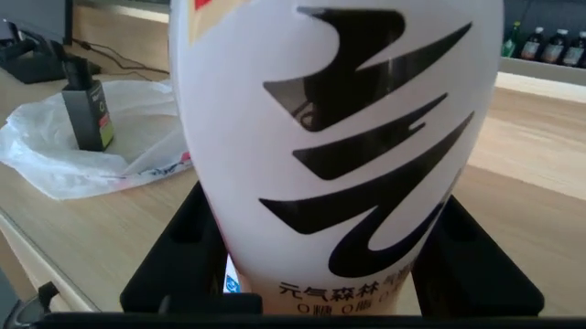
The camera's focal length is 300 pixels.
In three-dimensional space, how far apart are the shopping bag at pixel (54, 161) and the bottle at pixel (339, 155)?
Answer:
16.3 in
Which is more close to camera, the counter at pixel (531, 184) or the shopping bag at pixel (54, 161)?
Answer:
the shopping bag
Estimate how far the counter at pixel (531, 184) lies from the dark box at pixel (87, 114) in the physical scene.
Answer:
27.1 in
